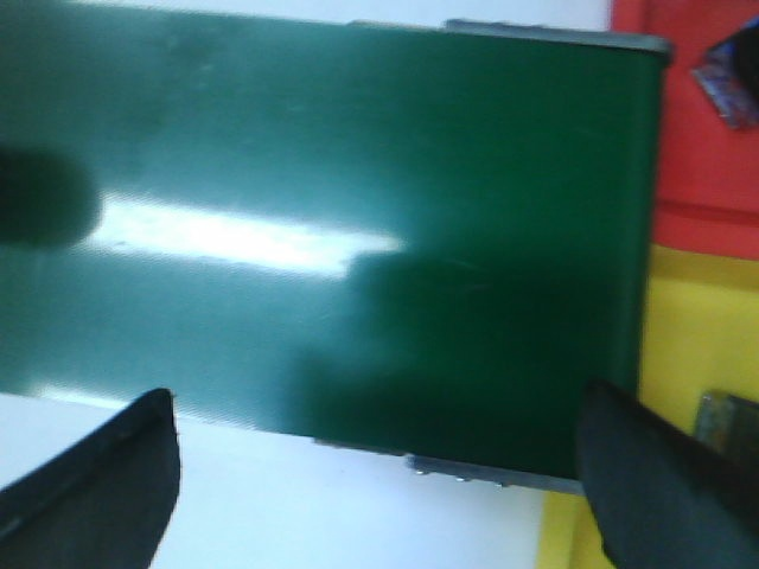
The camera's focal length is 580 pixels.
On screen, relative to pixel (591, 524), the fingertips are higher.
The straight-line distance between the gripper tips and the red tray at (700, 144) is 22.4 centimeters.
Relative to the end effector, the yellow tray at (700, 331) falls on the right.
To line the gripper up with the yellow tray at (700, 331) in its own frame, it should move 14.1 centimeters to the right and 4.7 centimeters down.
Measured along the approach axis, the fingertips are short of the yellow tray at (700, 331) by 14.0 centimeters.
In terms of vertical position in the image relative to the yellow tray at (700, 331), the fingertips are further down.
